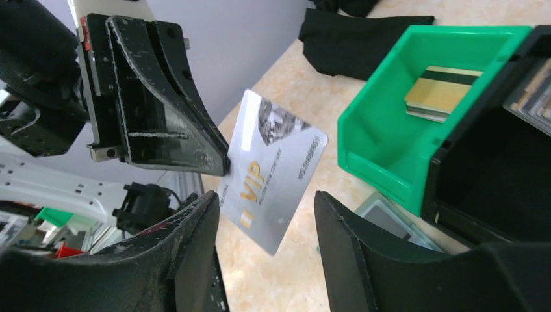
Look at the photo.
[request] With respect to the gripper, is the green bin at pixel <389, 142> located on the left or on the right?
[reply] Right, judging by the image.
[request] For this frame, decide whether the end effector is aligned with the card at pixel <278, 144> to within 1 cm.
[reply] no
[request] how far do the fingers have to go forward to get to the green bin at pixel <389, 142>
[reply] Roughly 16.3 cm.
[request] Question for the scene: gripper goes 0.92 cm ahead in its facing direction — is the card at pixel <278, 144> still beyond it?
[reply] yes
